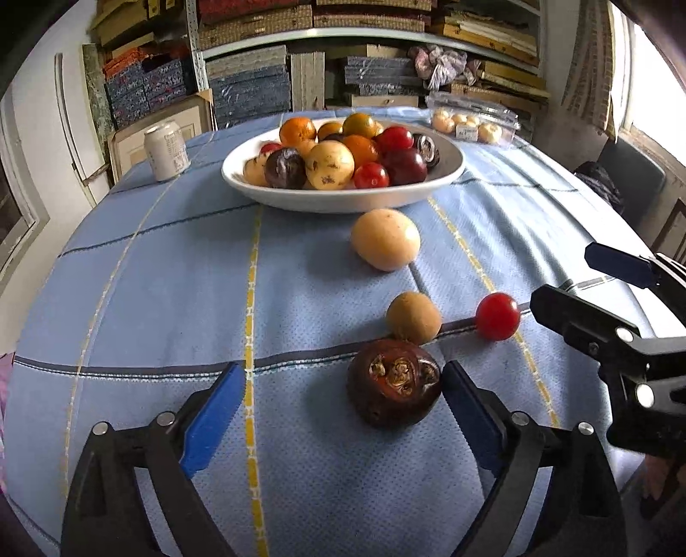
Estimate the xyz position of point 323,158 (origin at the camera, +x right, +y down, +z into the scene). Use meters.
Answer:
(-0.016, -0.107, 0.193)

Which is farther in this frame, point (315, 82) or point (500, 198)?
point (315, 82)

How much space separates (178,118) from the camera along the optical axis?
86.0 cm

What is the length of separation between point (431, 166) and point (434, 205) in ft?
0.18

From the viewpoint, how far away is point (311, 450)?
0.10 m

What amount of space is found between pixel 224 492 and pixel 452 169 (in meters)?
0.29

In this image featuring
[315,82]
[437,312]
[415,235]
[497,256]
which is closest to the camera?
[437,312]

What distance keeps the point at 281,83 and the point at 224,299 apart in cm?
129.7

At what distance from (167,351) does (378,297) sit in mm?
138

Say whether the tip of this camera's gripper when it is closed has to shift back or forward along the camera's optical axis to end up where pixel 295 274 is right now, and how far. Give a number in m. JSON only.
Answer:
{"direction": "forward", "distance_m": 0.042}

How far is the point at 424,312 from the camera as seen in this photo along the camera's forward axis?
12.4cm

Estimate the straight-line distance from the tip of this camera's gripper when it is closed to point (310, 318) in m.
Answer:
0.03

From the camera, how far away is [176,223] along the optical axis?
22.8 centimetres

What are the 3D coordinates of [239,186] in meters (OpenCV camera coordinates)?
(-0.083, -0.084, 0.187)

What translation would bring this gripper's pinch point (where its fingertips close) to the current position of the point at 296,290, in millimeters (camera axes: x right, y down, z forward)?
(-30, -36, 34)

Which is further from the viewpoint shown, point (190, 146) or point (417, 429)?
point (190, 146)

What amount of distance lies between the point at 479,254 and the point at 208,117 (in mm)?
1309

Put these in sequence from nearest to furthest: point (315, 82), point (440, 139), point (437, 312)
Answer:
1. point (437, 312)
2. point (440, 139)
3. point (315, 82)

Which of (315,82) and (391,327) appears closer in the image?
(391,327)

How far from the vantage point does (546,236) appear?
19.9 cm

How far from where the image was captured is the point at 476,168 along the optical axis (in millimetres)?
291

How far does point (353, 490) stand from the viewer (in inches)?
3.56

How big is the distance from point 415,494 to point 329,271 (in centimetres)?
14.0

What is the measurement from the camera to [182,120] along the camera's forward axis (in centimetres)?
87.2

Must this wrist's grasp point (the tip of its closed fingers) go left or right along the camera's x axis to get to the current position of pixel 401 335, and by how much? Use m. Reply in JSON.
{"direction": "right", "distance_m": 0.028}

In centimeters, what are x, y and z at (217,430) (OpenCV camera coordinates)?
(-4.3, 4.7, 7.3)

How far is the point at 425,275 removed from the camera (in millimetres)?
168
